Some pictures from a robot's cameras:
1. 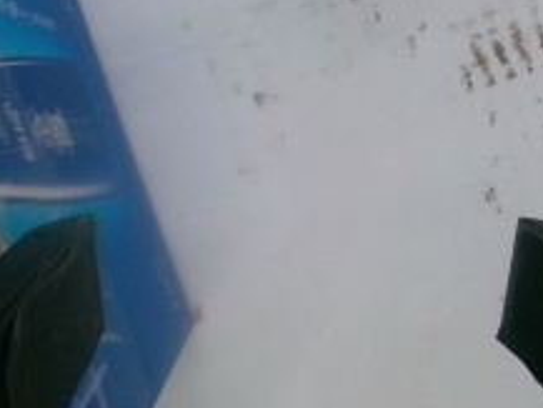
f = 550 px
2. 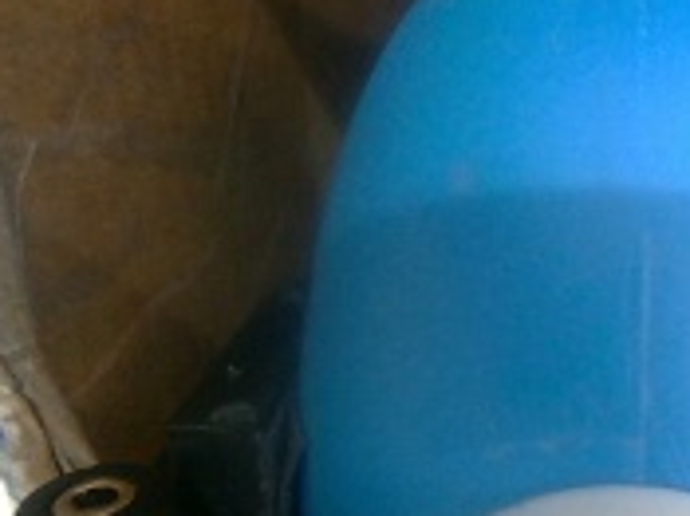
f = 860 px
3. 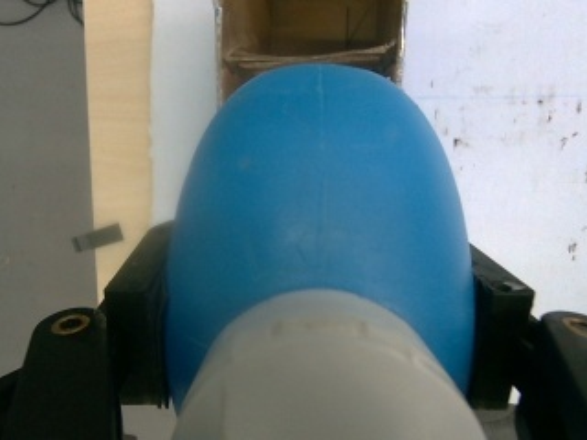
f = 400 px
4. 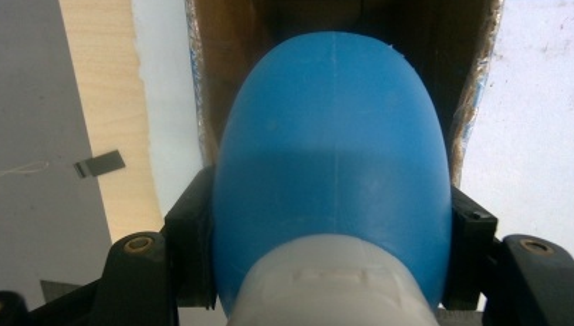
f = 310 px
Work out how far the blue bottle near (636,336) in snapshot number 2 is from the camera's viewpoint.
0.063 m
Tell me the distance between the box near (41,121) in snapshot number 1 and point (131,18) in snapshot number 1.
0.125 m
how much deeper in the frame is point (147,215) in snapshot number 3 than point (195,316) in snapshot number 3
0.368 m
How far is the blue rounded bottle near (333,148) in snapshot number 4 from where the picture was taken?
0.069 m
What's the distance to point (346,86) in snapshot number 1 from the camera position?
0.310 m
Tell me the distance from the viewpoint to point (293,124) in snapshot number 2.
0.122 m
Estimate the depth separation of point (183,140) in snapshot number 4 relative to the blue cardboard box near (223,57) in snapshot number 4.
0.170 m
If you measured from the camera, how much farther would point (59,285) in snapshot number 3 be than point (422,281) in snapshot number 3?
1.077 m
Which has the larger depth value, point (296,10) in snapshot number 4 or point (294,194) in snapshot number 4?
point (296,10) in snapshot number 4
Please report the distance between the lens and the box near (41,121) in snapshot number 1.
0.202 m
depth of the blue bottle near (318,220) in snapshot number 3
0.070 m
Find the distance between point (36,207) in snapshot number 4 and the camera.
1.137 m
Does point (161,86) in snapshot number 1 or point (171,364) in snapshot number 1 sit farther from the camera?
point (161,86) in snapshot number 1
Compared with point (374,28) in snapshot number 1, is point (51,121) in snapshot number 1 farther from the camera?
no
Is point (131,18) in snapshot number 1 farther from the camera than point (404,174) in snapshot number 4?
yes
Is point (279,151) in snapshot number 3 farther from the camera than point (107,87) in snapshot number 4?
no
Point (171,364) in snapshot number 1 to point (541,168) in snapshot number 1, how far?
0.233 m
